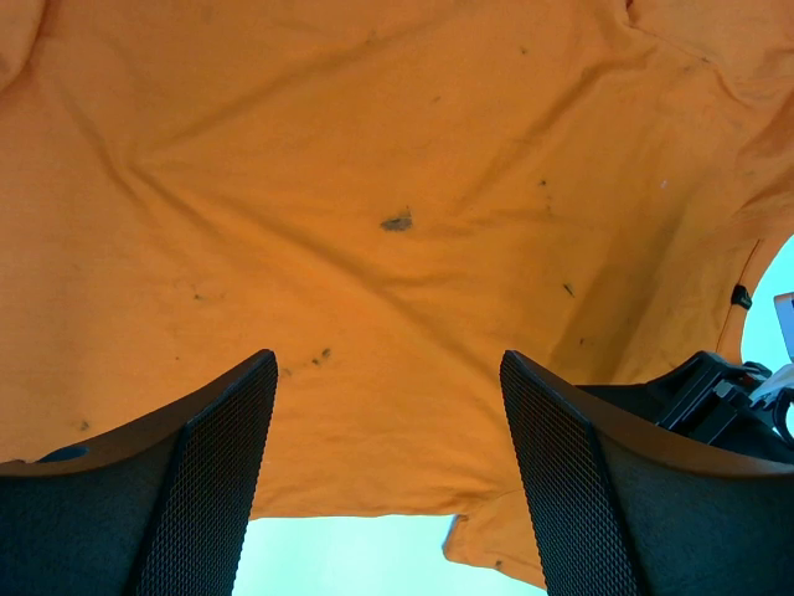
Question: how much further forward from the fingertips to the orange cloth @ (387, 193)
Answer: ~173 mm

